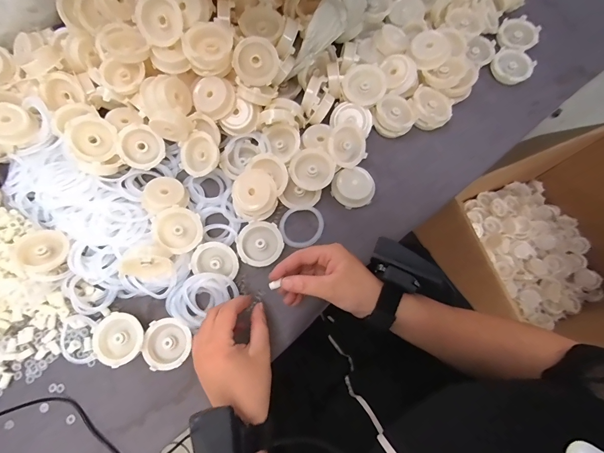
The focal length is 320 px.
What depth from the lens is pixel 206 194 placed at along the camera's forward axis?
1.343 ft

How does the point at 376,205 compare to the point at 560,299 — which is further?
the point at 560,299

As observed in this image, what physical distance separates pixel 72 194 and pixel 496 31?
61.9cm

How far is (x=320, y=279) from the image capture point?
315 millimetres

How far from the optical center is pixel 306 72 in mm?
414

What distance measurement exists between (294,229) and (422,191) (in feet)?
0.577

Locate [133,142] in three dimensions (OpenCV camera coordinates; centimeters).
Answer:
(-21.2, -10.5, 40.5)

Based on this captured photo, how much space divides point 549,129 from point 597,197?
498 millimetres

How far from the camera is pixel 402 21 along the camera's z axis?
467 mm

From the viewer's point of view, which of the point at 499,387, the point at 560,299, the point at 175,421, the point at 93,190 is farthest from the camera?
the point at 560,299

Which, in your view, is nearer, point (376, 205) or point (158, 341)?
point (158, 341)

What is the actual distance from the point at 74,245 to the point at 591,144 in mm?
1148

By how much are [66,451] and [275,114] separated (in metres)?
0.448

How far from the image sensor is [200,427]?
0.252m

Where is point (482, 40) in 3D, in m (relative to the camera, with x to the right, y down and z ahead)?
(0.262, -0.269, 0.466)

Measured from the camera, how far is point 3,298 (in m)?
0.368

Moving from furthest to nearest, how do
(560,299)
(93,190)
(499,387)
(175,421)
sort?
(560,299)
(93,190)
(175,421)
(499,387)

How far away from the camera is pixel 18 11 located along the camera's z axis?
0.431 m

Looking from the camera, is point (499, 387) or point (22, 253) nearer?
point (499, 387)

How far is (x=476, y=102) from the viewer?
17.66 inches

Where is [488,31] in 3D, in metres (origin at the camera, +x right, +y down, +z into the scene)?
(0.271, -0.284, 0.467)

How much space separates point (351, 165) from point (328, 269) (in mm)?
144

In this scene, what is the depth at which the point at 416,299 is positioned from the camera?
32.5 cm
